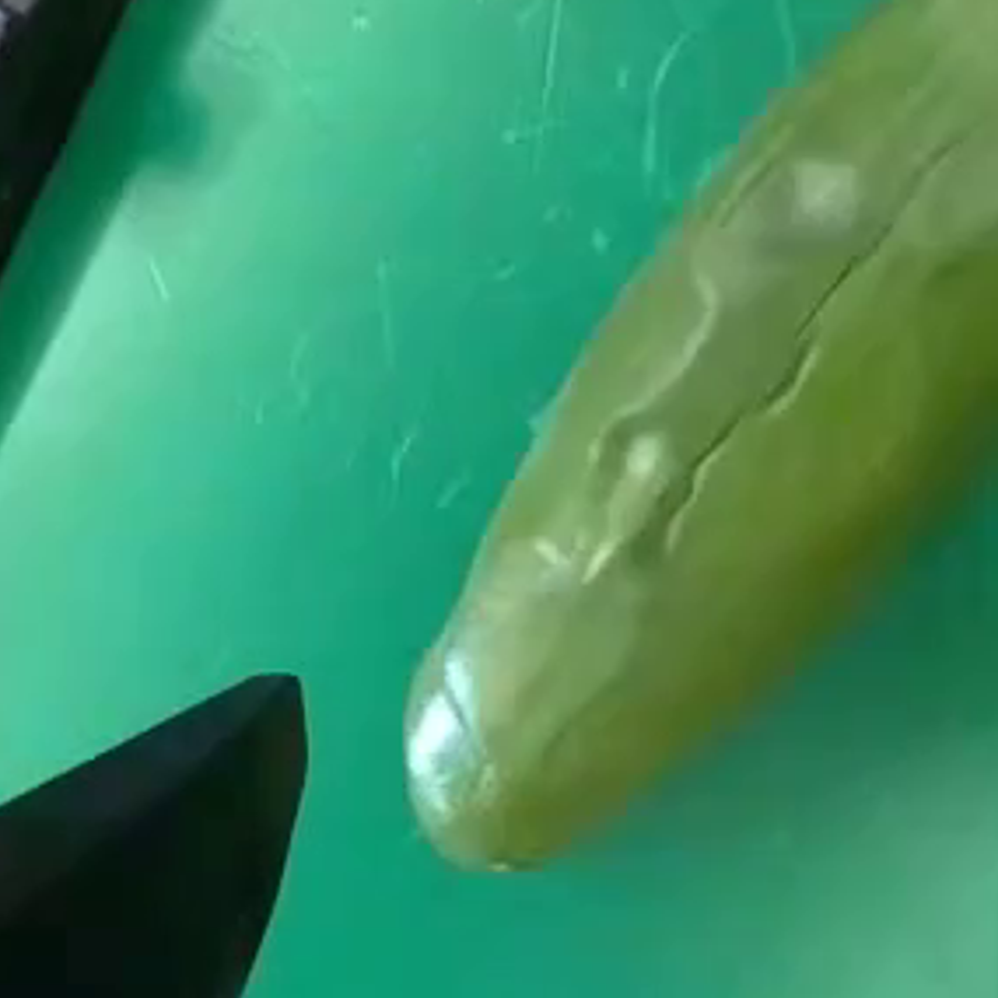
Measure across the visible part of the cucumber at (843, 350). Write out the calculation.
Actual span ≈ 4.2 cm
Endpoints: (688, 212), (965, 459)
Span in the image = √((965 − 688)² + (459 − 212)²) = 371 px
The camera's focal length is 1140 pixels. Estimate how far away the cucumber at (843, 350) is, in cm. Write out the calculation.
Depth = focal length × actual span ÷ span in the image = 1140 × 4.2 ÷ 371 = 12.9 cm
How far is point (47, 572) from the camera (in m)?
0.226
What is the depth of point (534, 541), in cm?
13.4
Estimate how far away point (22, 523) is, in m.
0.227
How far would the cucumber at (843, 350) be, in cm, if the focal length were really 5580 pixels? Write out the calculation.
Depth = focal length × actual span ÷ span in the image = 5580 × 4.2 ÷ 371 = 63.2 cm
